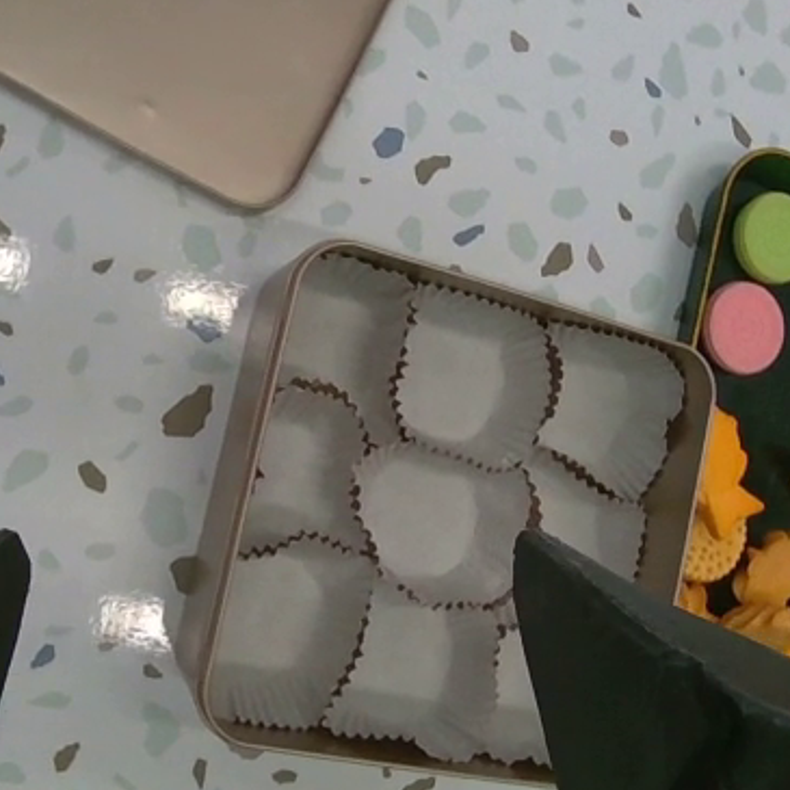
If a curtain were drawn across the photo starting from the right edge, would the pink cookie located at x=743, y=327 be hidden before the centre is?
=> yes
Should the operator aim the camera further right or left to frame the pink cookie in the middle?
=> right
